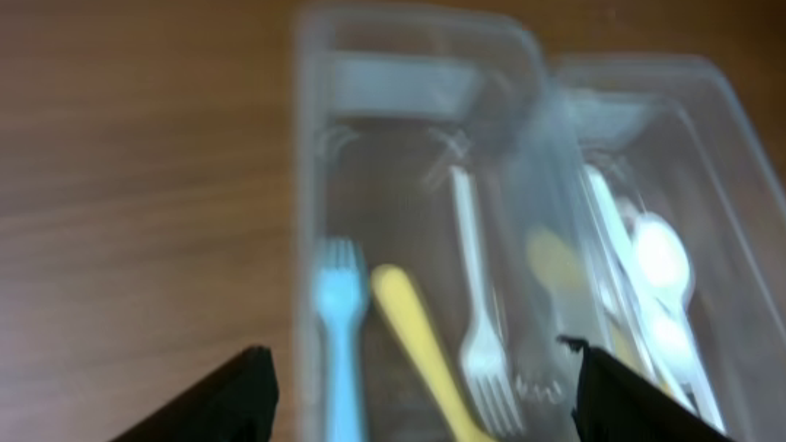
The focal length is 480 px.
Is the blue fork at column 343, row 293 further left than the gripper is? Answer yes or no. yes
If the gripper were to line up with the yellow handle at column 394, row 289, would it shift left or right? left
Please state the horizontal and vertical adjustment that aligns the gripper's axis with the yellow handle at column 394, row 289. left by 21mm, then down by 105mm
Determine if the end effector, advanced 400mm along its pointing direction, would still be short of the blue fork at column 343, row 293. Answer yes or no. no
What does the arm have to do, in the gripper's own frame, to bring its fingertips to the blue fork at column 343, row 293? left by 51mm, then down by 103mm, then forward by 160mm
